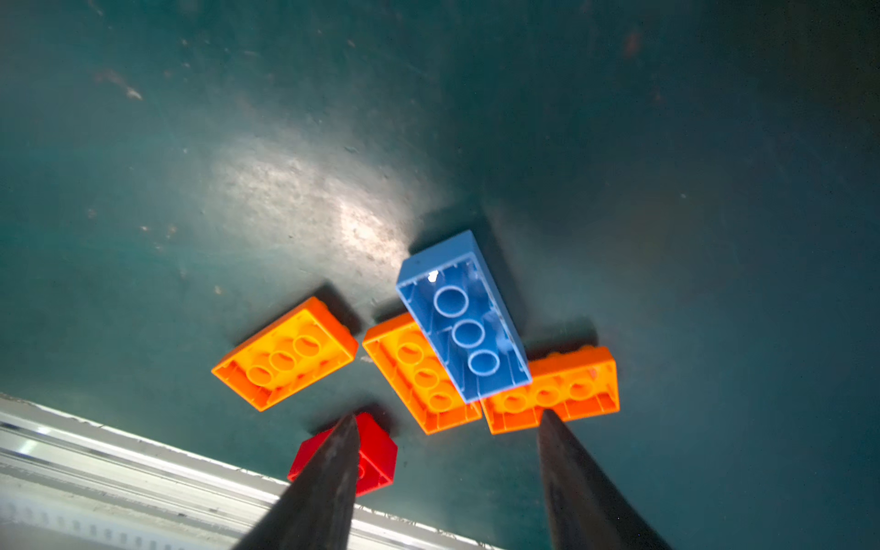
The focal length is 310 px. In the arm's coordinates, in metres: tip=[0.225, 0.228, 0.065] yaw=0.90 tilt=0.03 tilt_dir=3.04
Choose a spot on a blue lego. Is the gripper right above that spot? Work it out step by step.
Blue lego: pixel (447, 291)
Spot straight below the gripper: (441, 356)
Offset right in the image ≈ 0.002 m
Offset up in the image ≈ 0.025 m
Image right, in the arm's axes = (cos(yaw), sin(yaw)) = (cos(0.90), sin(0.90)) = (0.622, 0.783)
Image up, in the arm's axes = (-sin(yaw), cos(yaw)) = (-0.783, 0.622)
Move = offset right * image right + offset up * image up = 0.002 * (0.622, 0.783) + 0.025 * (-0.783, 0.622) = (-0.018, 0.017) m
Goal = tip + move = (0.225, 0.228) + (-0.018, 0.017) = (0.207, 0.245) m
Length of the move = sqrt((-0.018)^2 + 0.017^2) = 0.025 m
Lined up (within 0.02 m)? 0.025 >= 0.02, so no
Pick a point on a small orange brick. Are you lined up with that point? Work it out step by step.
Small orange brick: pixel (573, 386)
Spot straight below the gripper: (441, 356)
Offset right in the image ≈ 0.066 m
Offset up in the image ≈ -0.032 m
Image right, in the arm's axes = (cos(yaw), sin(yaw)) = (cos(0.90), sin(0.90)) = (0.622, 0.783)
Image up, in the arm's axes = (-sin(yaw), cos(yaw)) = (-0.783, 0.622)
Move = offset right * image right + offset up * image up = 0.066 * (0.622, 0.783) + (-0.032) * (-0.783, 0.622) = (0.066, 0.032) m
Goal = tip + move = (0.225, 0.228) + (0.066, 0.032) = (0.291, 0.260) m
Length of the move = sqrt(0.066^2 + 0.032^2) = 0.073 m
Lined up (within 0.02 m)? 0.073 >= 0.02, so no
